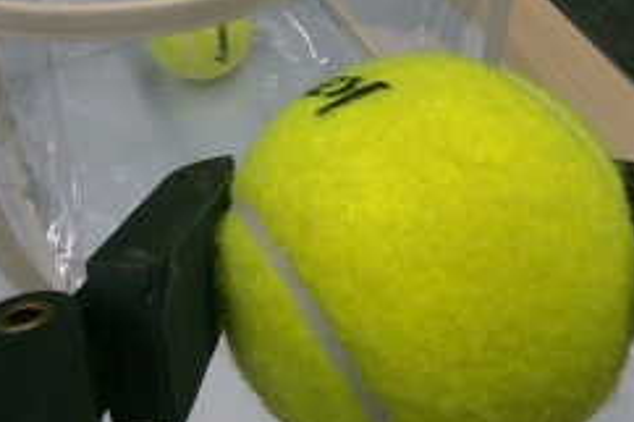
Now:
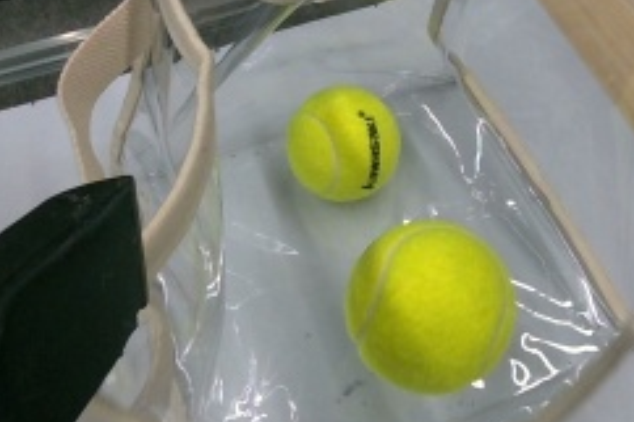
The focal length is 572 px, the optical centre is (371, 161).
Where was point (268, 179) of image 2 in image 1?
[133, 74]
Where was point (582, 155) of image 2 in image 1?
[421, 40]
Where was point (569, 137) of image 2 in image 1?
[410, 26]
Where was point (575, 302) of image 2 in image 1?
hidden
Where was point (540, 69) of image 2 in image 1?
out of view
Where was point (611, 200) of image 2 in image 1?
hidden
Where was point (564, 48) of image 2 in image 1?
out of view
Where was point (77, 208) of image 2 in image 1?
on the gripper
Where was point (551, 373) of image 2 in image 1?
hidden
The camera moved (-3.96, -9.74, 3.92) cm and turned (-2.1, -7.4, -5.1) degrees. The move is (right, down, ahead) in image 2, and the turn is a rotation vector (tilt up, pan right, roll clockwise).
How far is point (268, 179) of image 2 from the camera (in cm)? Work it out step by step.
Match in image 1: (133, 74)
Lens distortion: small
Corrected for the turn = (133, 74) rotated by (2.1, 7.4, 5.1) degrees = (223, 40)
Disparity in y = 40 − 179 = -139 px
Pixels from centre = 40 − 161 = -121 px
Depth = (focal length × move down − pixels from centre × move ahead) ÷ disparity = (572 × (-9.74) − (-121) × 3.92) ÷ (-139) = (-5571.28 − (-474.32)) ÷ (-139) = -5096.96 ÷ (-139) = 36.7 cm
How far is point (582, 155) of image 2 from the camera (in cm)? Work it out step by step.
Match in image 1: (421, 40)
Lens distortion: small
Corrected for the turn = (421, 40) rotated by (2.1, 7.4, 5.1) degrees = (509, 24)
Disparity in y = 24 − 155 = -131 px
Pixels from centre = 24 − 161 = -137 px
Depth = (focal length × move down − pixels from centre × move ahead) ÷ disparity = (572 × (-9.74) − (-137) × 3.92) ÷ (-131) = (-5571.28 − (-537.04)) ÷ (-131) = -5034.24 ÷ (-131) = 38.4 cm
